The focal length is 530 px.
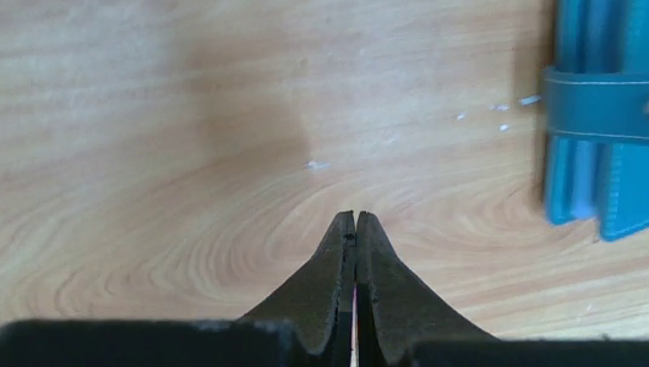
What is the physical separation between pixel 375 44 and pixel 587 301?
15.6 centimetres

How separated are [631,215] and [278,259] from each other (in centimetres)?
12.5

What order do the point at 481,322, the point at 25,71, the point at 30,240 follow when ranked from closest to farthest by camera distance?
the point at 25,71, the point at 30,240, the point at 481,322

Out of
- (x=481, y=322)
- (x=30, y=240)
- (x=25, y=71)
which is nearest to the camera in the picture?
(x=25, y=71)

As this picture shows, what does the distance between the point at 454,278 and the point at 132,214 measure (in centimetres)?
12.2

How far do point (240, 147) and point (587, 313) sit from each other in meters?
0.17

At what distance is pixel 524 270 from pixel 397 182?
0.07m

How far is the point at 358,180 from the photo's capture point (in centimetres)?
18.4

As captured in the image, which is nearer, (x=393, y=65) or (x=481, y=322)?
(x=393, y=65)

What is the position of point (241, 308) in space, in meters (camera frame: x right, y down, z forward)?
(-0.029, 0.045, 0.195)

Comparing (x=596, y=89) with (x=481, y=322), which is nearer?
(x=596, y=89)

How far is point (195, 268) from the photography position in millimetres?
185

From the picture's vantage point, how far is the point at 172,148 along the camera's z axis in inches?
6.53

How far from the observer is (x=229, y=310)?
19.4cm

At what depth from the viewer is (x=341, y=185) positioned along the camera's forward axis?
0.18 m

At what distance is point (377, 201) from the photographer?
18.9 cm

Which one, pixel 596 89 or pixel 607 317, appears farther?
pixel 607 317

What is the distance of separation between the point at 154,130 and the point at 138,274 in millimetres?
51

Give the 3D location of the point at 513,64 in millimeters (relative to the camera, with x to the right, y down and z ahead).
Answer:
(65, -41, 177)

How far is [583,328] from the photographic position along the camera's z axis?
23.8 centimetres

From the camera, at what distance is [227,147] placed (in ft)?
0.56

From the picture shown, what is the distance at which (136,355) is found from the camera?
0.108 ft

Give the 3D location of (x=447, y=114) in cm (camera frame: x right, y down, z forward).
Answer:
(4.3, -2.4, 18.0)
